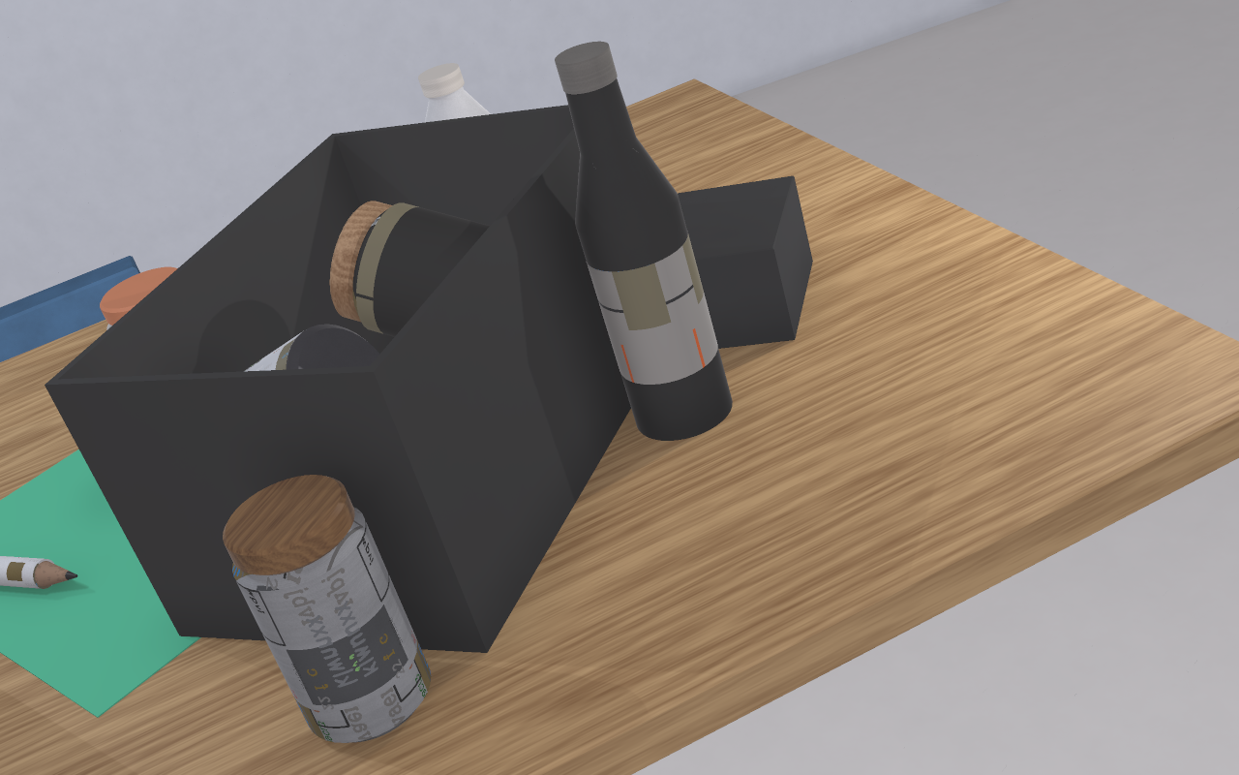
<question>Let me know the depth of the box @ 750,259. I need it in cm.</question>
<answer>I'd estimate 90.8 centimeters.</answer>
<question>What's the camera depth reading for the bottle @ 641,261, in cm?</question>
<answer>I'd say 81.1 centimeters.</answer>
<question>depth from camera for the jar @ 327,608
I need it in cm.</question>
<answer>67.0 centimeters, roughly.</answer>
<question>Which sits closer to the camera, the surface at 478,541 or the surface at 335,220, in this frame?</question>
<answer>The surface at 478,541.</answer>
<question>Can you see whether the surface at 206,77 or the surface at 1148,407 is farther from the camera?</question>
<answer>The surface at 206,77 lies farther out.</answer>
<question>If I'm looking through this camera, how far away is the surface at 316,535, in cm?</question>
<answer>Around 65.8 centimeters.</answer>
<question>Estimate the true distance between the surface at 1148,407 and the bottle @ 641,261. I need it in cm.</question>
<answer>It comes to 28.1 centimeters.</answer>
